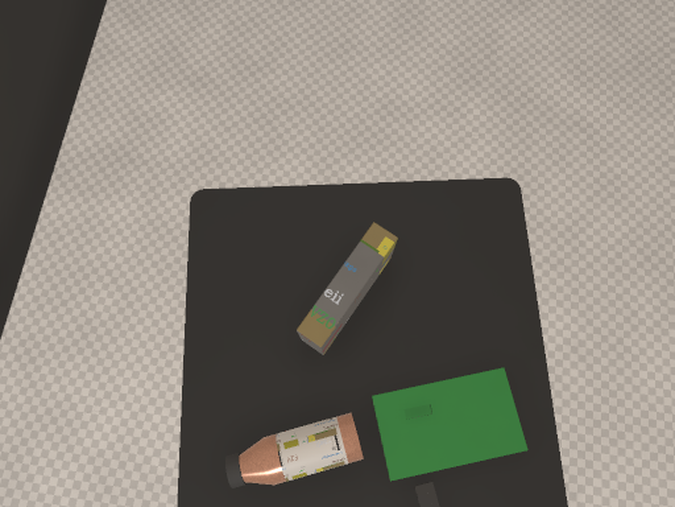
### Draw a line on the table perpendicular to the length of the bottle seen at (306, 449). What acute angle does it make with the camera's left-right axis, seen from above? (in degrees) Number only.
75

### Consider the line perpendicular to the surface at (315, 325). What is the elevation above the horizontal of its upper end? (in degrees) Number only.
90

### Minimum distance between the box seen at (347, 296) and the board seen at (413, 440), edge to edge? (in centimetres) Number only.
6.5

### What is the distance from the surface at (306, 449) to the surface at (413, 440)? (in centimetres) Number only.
11.1

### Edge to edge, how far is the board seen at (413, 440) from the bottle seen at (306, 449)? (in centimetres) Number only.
2.2

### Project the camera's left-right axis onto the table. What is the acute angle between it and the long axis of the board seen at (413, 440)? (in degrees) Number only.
12

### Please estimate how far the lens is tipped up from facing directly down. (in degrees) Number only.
16

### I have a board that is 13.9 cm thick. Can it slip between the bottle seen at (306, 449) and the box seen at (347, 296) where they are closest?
no

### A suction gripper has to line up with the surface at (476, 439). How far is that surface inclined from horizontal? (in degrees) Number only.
0

